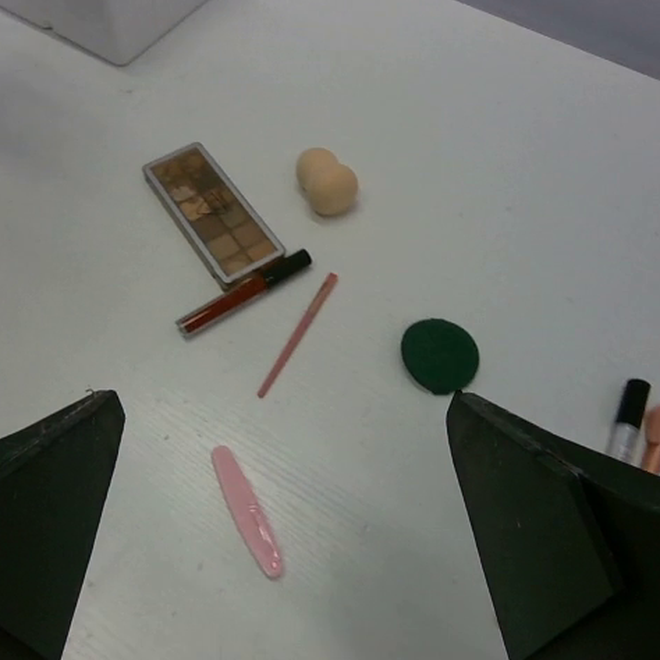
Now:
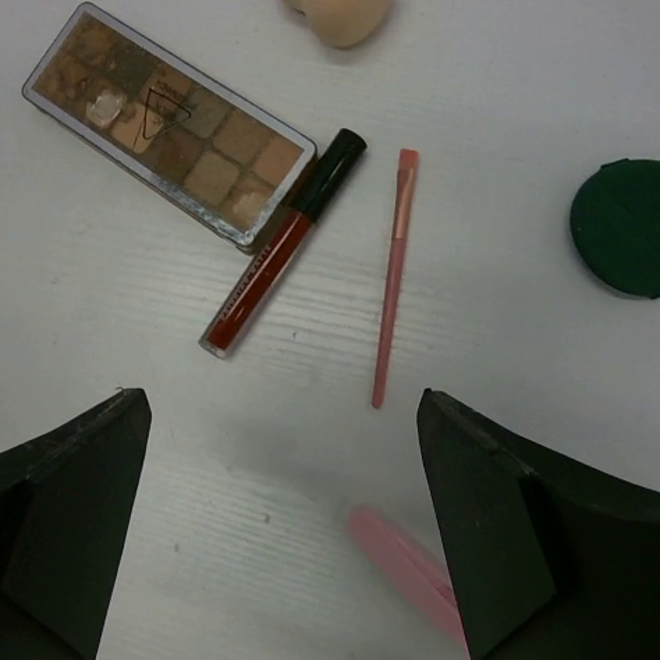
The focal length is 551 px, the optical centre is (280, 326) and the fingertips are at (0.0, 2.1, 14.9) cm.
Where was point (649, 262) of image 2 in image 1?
[437, 371]
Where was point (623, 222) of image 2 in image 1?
[429, 346]
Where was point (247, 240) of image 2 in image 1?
[227, 280]
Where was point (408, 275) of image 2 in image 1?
[307, 335]
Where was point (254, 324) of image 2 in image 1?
[210, 327]
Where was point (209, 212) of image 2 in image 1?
[214, 260]
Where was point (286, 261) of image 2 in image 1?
[243, 301]
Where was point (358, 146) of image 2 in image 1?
[307, 261]
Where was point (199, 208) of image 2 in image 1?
[210, 257]
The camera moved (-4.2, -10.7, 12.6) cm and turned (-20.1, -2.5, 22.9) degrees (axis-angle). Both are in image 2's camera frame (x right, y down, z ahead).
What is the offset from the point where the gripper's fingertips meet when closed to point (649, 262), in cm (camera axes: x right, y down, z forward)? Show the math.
Same point in image 1: (437, 371)
Lens distortion: small
Corrected for the turn = (437, 371) rotated by (20.1, 2.5, -22.9) degrees = (438, 103)
Disparity in x = 438 − 649 = -211 px
Pixels from centre = 438 − 280 = 158 px
Depth = (focal length × move right − pixels from centre × move ahead) / disparity = (551 × (-4.2) − 158 × 12.6) / (-211) = (-2314.2 − 1990.8) / (-211) = -4305 / (-211) = 20.4 cm
Right of the camera ≈ 13.9 cm
Down from the camera ≈ -2.4 cm
From the fingertips = (right, down, depth) − fingertips = (13.9, -2.4, 20.4) − (0.0, 2.1, 14.9) = (13.9, -4.5, 5.5) cm
Is that point where the fingertips would close? no
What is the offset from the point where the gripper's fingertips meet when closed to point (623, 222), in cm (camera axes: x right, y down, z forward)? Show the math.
Same point in image 1: (429, 346)
Lens distortion: small
Corrected for the turn = (429, 346) rotated by (20.1, 2.5, -22.9) degrees = (421, 79)
Disparity in x = 421 − 623 = -202 px
Pixels from centre = 421 − 280 = 141 px
Depth = (focal length × move right − pixels from centre × move ahead) / disparity = (551 × (-4.2) − 141 × 12.6) / (-202) = (-2314.2 − 1776.6) / (-202) = -4090.8 / (-202) = 20.3 cm
Right of the camera ≈ 12.8 cm
Down from the camera ≈ -3.9 cm
From the fingertips = (right, down, depth) − fingertips = (12.8, -3.9, 20.3) − (0.0, 2.1, 14.9) = (12.8, -6.0, 5.4) cm
Is that point where the fingertips would close? no
